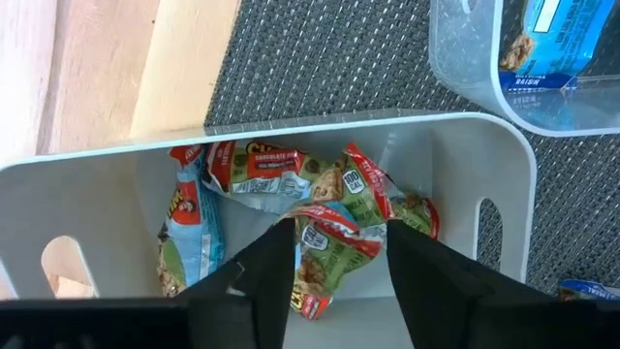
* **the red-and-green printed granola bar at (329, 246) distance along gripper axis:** 1.4 centimetres
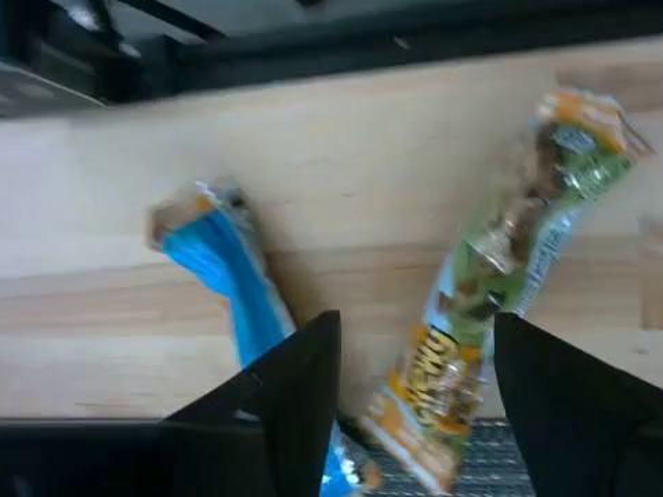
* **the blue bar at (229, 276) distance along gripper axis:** 4.4 centimetres
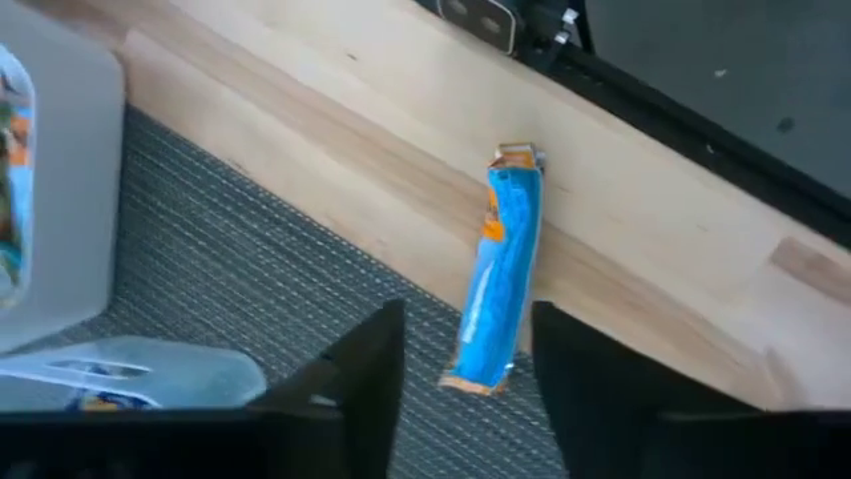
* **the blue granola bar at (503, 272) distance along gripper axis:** 9.5 centimetres
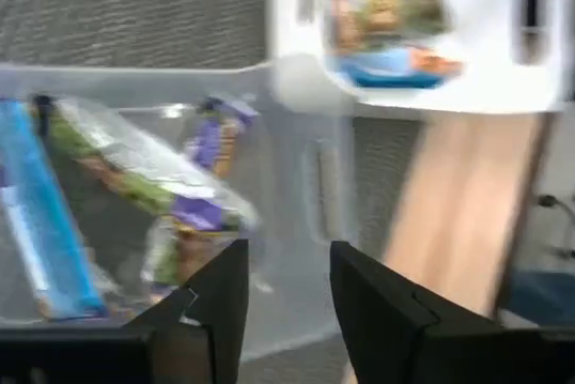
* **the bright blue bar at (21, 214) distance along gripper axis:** 5.1 centimetres
